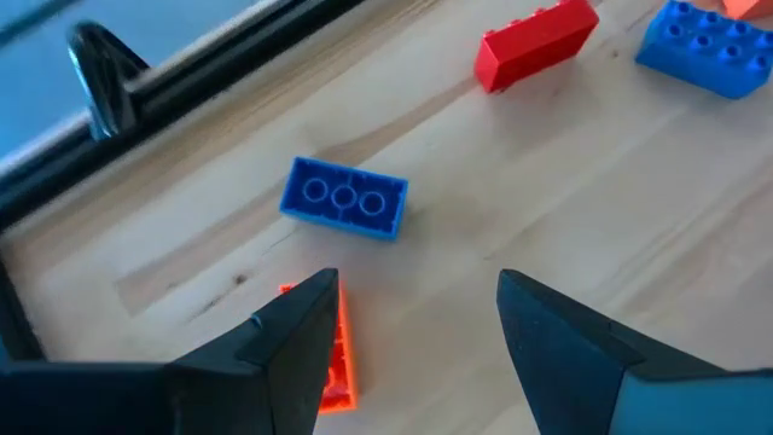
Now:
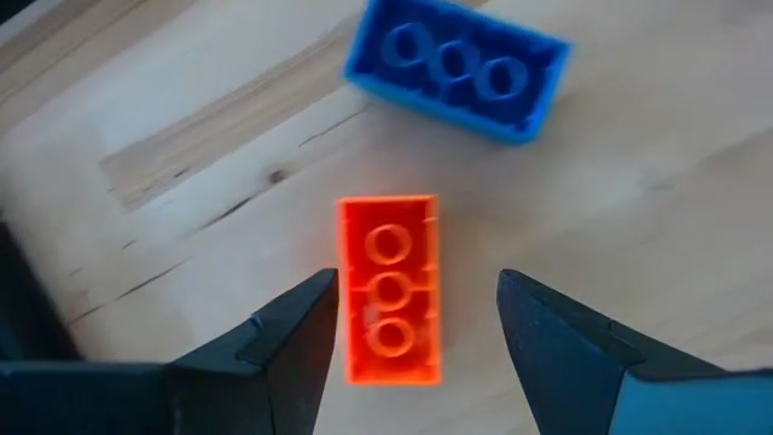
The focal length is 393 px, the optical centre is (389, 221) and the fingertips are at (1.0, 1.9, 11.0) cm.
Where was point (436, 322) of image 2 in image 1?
[348, 365]
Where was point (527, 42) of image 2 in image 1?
[385, 182]
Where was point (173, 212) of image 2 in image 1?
[167, 312]
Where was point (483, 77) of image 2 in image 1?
[363, 203]
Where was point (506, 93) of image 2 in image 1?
[378, 210]
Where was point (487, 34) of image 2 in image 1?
[362, 179]
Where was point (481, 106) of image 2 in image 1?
[364, 220]
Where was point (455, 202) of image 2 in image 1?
[359, 286]
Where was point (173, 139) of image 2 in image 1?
[169, 262]
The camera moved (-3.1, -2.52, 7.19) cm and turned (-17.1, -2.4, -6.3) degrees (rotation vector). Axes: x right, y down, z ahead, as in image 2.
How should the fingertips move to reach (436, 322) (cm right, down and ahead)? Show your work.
Same point in image 1: (348, 365)
Lens distortion: small
Corrected for the turn = (348, 365) rotated by (17.1, 2.4, 6.3) degrees = (358, 238)
Parallax in y = 238 - 322 = -84 px
Pixels from centre = 238 - 221 = 17 px
Depth = (focal length * move down - pixels from centre * move ahead) / parallax = (393 * (-2.52) - 17 * 7.19) / (-84) = (-990.36 - 122.23) / (-84) = -1112.59 / (-84) = 13.2 cm
Right of the camera = (x - centre x) * depth / focal length = (436 - 389) * 13.2 / 393 = 1.6 cm
Down from the camera = (y - centre y) * depth / focal length = (322 - 221) * 13.2 / 393 = 3.4 cm
Offset = (right, down, depth) - fingertips = (1.6, 3.4, 13.2) - (1.0, 1.9, 11.0) = (0.6, 1.5, 2.2) cm
Between the fingers? no
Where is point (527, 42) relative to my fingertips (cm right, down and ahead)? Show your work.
Same point in image 1: (385, 182)
Lens distortion: small
Corrected for the turn = (385, 182) rotated by (17.1, 2.4, 6.3) degrees = (413, 57)
Parallax in x = 413 - 527 = -114 px
Pixels from centre = 413 - 389 = 24 px
Depth = (focal length * move right - pixels from centre * move ahead) / parallax = (393 * (-3.1) - 24 * 7.19) / (-114) = (-1218.3 - 172.56) / (-114) = -1390.86 / (-114) = 12.2 cm
Right of the camera = (x - centre x) * depth / focal length = (527 - 389) * 12.2 / 393 = 4.3 cm
Down from the camera = (y - centre y) * depth / focal length = (42 - 221) * 12.2 / 393 = -5.6 cm
Offset = (right, down, depth) - fingertips = (4.3, -5.6, 12.2) - (1.0, 1.9, 11.0) = (3.3, -7.5, 1.2) cm
Between the fingers? no
